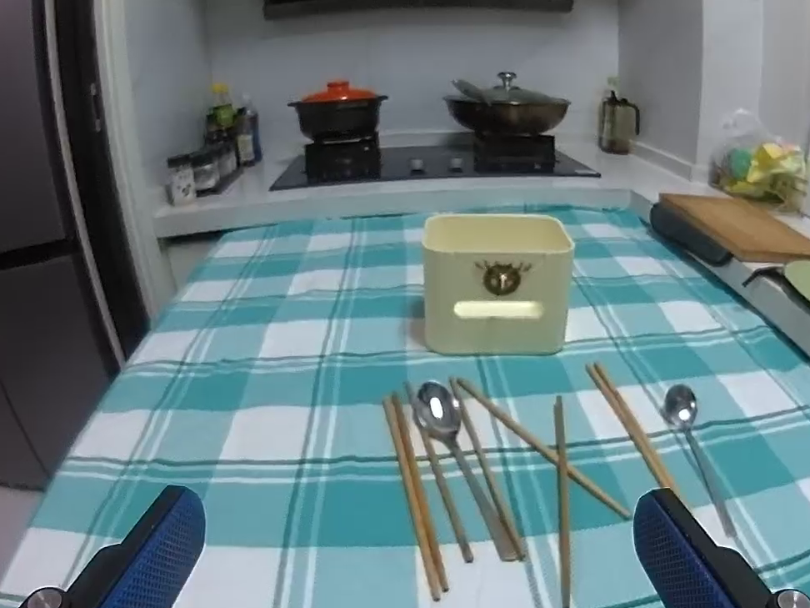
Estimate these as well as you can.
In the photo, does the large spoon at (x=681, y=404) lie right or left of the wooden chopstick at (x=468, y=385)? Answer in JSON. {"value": "right"}
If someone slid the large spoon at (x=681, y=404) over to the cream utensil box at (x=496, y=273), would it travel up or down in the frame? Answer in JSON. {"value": "up"}
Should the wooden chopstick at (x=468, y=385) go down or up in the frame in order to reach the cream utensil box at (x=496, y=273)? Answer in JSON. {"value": "up"}
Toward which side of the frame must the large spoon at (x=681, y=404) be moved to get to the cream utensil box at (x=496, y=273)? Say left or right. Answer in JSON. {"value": "left"}
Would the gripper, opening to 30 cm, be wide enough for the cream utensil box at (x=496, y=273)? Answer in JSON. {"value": true}
